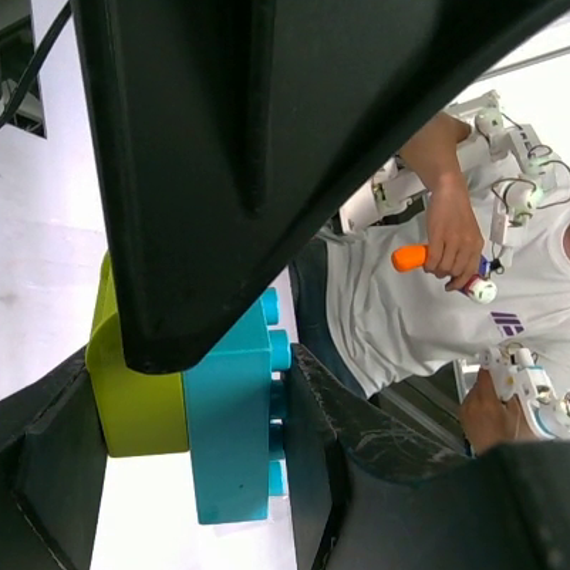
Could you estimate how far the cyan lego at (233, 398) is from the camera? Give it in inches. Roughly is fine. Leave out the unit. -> 5
